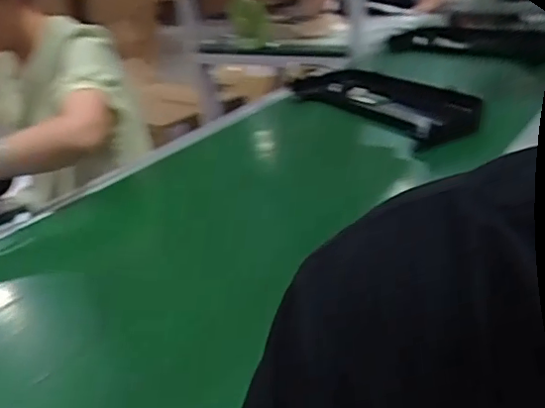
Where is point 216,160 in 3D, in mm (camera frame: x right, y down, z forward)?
(-119, -92, 1188)

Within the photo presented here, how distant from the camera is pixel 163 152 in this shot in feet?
3.92

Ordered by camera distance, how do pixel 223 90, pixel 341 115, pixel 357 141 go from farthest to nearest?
pixel 223 90 > pixel 341 115 > pixel 357 141

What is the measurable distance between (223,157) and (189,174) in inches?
3.78

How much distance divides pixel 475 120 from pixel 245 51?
4.262ft

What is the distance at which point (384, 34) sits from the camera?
6.065 feet

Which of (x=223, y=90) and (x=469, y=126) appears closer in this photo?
(x=469, y=126)

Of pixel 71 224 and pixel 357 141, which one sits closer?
pixel 71 224

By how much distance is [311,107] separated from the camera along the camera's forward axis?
4.402ft

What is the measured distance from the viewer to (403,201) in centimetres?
26.0

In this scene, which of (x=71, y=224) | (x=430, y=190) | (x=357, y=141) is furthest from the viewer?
(x=357, y=141)

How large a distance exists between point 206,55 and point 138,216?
1360mm

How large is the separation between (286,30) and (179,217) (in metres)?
1.20

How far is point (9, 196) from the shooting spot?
98.8 cm

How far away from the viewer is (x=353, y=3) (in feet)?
6.79

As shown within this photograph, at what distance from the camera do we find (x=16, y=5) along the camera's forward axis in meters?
1.01

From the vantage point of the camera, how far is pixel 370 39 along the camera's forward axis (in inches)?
73.23

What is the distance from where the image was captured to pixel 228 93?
2538mm

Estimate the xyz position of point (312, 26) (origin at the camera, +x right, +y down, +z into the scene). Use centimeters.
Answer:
(14.7, -65.3, 205.0)

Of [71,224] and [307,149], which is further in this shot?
[307,149]

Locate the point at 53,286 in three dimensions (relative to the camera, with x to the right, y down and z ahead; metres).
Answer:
(-0.290, 0.109, 0.738)

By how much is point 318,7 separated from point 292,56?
0.35 m

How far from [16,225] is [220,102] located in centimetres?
170.7
